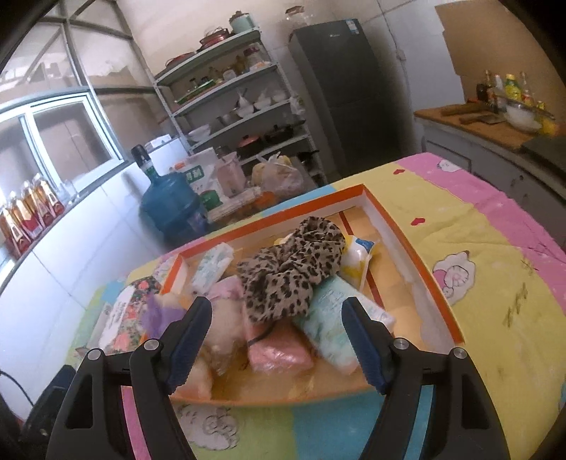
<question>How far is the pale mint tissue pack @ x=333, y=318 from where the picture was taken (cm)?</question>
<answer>About 14.3 centimetres.</answer>
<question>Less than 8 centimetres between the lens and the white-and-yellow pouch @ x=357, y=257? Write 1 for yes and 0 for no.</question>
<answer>0</answer>
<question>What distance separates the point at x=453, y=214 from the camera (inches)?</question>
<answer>About 7.6 inches.</answer>
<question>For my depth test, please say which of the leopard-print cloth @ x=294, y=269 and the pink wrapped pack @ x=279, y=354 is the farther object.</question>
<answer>The leopard-print cloth.</answer>
